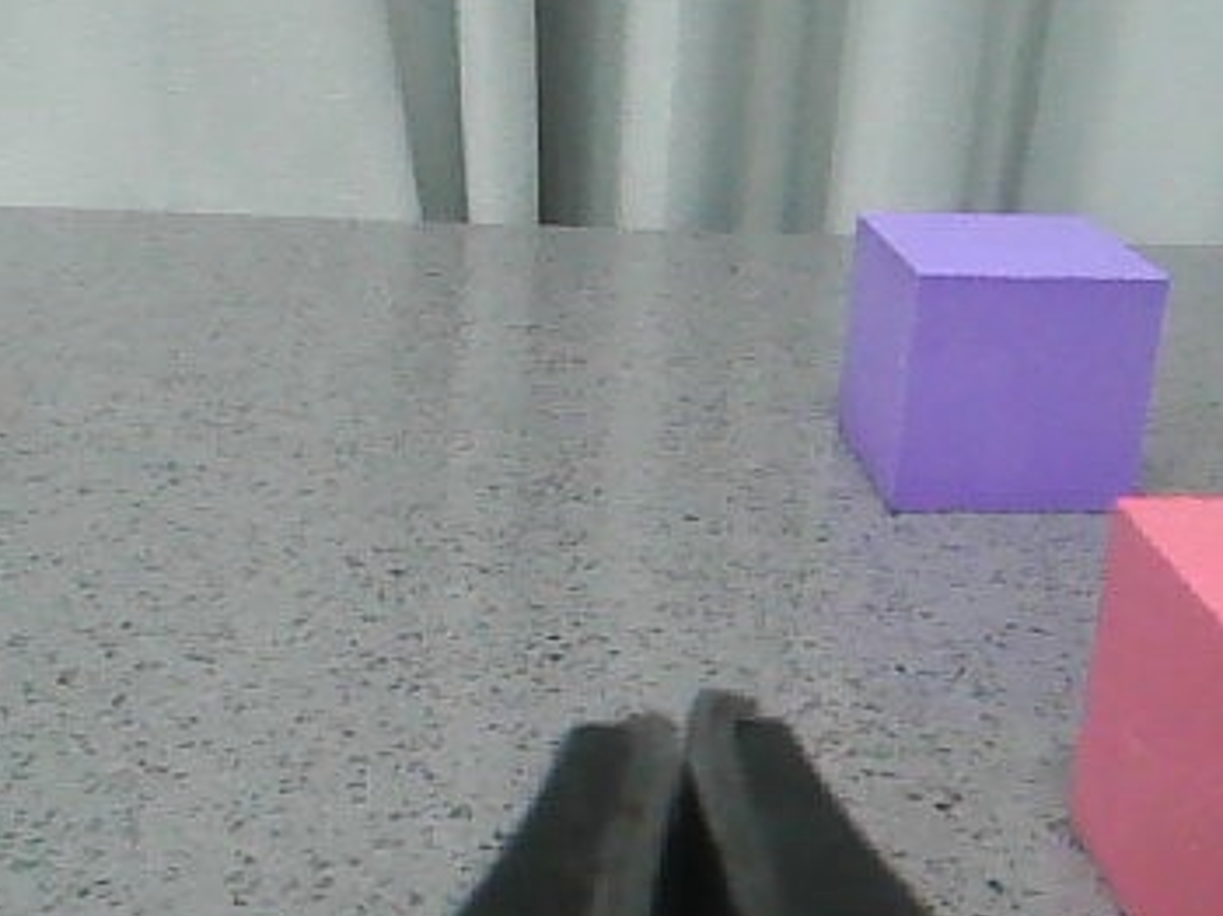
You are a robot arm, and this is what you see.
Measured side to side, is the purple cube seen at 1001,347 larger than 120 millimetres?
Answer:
no
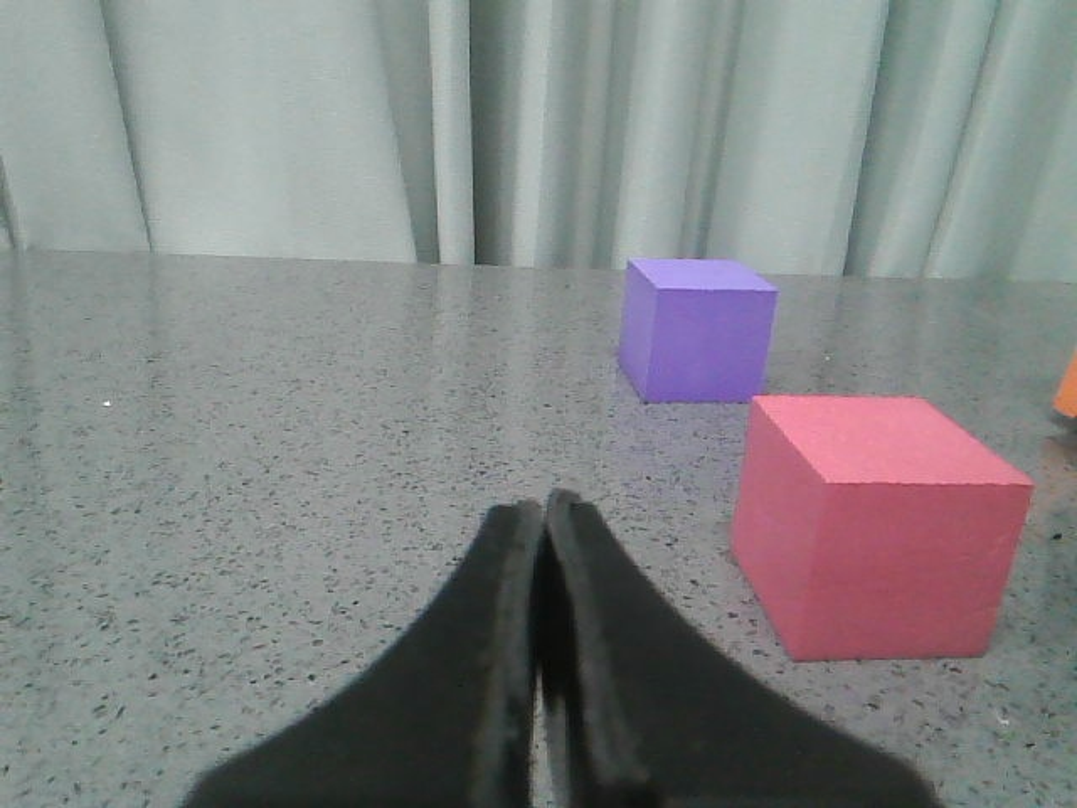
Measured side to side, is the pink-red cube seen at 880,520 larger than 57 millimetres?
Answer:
yes
